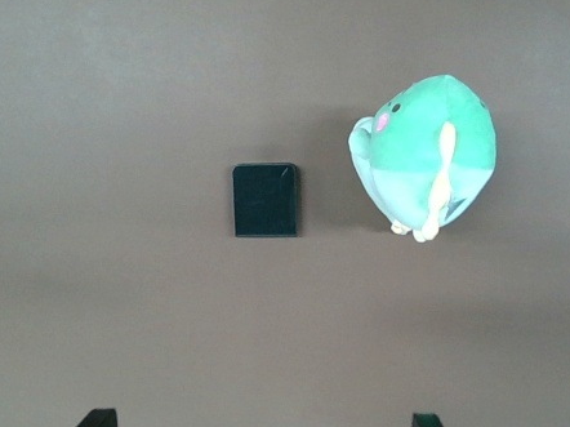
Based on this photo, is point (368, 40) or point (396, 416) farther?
point (396, 416)

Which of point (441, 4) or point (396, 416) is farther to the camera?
point (396, 416)

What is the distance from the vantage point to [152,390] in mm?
634

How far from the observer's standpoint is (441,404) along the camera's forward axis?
0.603 meters

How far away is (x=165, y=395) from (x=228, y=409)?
83 mm

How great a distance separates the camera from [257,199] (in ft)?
1.859

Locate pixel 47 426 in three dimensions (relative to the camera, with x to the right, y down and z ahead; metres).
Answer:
(-0.318, 0.285, 0.658)

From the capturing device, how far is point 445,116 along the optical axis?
37.7cm

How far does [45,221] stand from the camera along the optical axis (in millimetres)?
606

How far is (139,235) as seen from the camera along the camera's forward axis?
59.9 cm

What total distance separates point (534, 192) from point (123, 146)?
469 millimetres

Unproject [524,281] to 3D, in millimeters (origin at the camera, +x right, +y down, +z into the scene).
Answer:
(280, 80, 568)

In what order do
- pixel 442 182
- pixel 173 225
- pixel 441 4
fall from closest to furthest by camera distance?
1. pixel 442 182
2. pixel 441 4
3. pixel 173 225

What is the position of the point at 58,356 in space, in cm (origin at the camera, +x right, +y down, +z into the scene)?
(-29.0, 18.4, 63.7)

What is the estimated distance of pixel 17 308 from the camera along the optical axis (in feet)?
2.067

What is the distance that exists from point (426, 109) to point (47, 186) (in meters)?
0.446

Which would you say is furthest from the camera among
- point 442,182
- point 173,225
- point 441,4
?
point 173,225

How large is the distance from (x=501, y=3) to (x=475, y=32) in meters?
0.038

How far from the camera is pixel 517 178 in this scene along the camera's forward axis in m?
0.549

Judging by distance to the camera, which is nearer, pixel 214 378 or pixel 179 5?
pixel 179 5

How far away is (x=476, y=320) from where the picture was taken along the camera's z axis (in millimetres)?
581

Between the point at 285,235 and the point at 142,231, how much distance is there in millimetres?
172

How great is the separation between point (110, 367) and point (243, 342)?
0.579 ft
